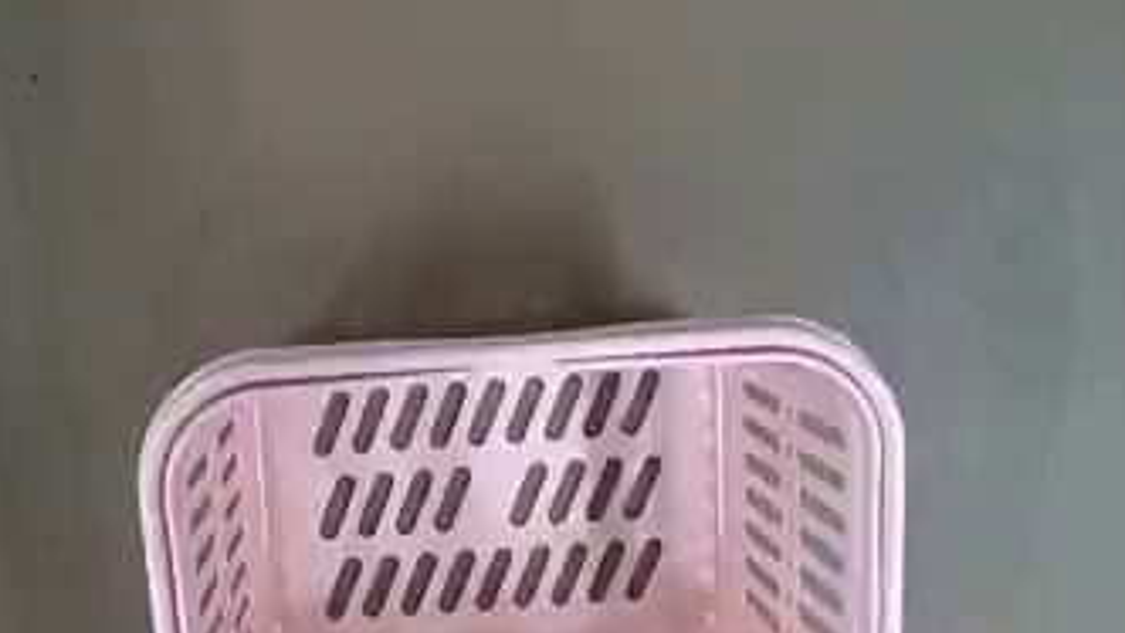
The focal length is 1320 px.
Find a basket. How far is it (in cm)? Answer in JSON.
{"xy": [503, 594], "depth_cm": 62.7}
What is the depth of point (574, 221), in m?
0.595
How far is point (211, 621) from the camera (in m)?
0.521
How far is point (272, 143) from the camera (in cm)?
58.9
